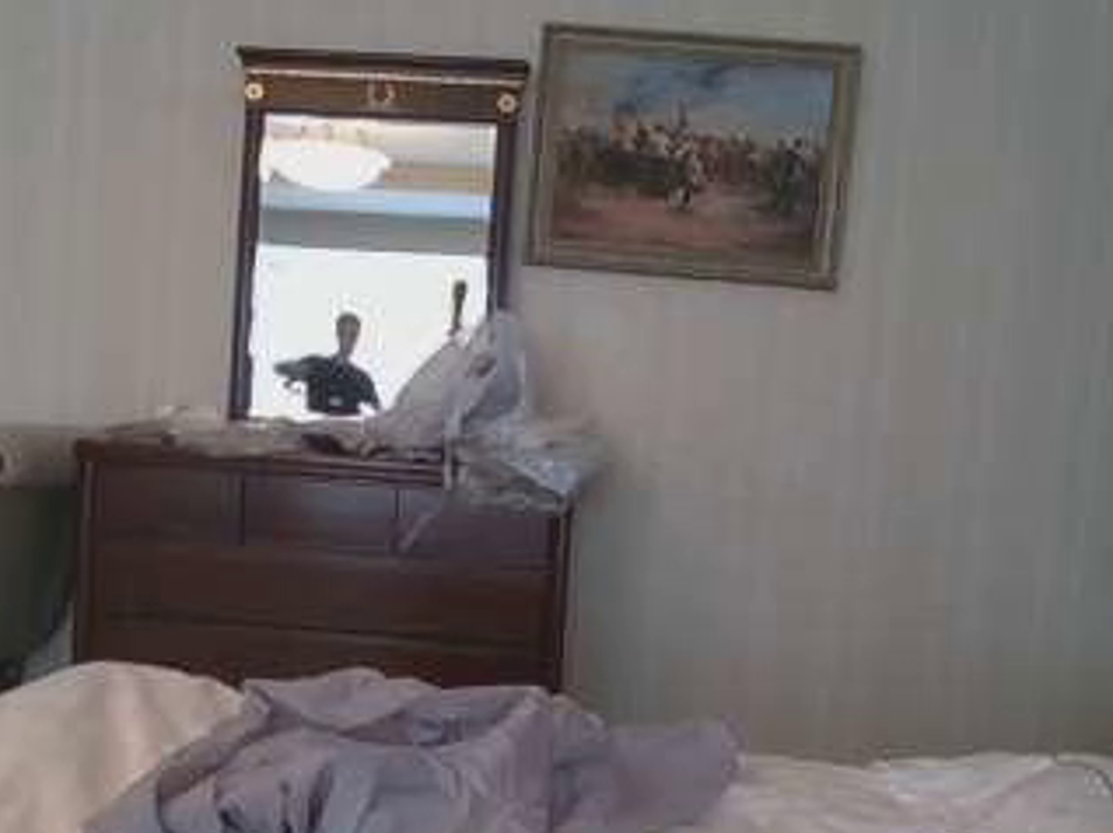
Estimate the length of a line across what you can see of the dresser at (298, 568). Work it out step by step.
Actual size ≈ 114.1 cm
Edges: (78, 553), (566, 588)
Size in the image = √((566 - 78)² + (588 - 553)²) = 489 px
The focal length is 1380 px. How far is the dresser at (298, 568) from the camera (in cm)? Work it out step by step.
Distance = focal length · actual size / size in the image = 1380 · 114.1 / 489 = 322.0 cm
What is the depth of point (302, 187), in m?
3.55
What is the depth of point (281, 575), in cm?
317.0
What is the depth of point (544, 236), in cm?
353.4
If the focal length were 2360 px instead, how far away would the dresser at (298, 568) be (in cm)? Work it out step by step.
Distance = focal length · actual size / size in the image = 2360 · 114.1 / 489 = 550.7 cm
